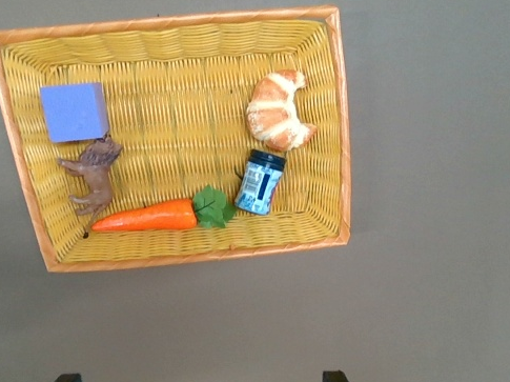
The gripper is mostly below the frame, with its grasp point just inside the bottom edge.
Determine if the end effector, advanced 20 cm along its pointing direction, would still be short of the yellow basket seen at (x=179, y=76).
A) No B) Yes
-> B
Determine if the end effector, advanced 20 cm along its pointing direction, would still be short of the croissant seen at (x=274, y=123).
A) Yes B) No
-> A
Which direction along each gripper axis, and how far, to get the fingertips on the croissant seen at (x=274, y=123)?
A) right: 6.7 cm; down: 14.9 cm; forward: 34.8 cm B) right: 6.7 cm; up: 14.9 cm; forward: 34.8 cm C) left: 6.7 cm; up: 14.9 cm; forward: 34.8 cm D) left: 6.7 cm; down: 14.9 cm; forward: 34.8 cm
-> B
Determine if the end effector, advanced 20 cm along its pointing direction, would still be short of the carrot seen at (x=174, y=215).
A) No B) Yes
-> B
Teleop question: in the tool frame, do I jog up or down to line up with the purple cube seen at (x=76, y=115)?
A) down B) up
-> B
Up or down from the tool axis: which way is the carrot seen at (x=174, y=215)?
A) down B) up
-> B
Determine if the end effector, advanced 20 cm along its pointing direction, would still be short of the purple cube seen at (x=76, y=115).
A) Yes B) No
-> A
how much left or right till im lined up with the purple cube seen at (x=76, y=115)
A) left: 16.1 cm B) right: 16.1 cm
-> A
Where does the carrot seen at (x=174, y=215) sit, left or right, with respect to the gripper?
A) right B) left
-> B
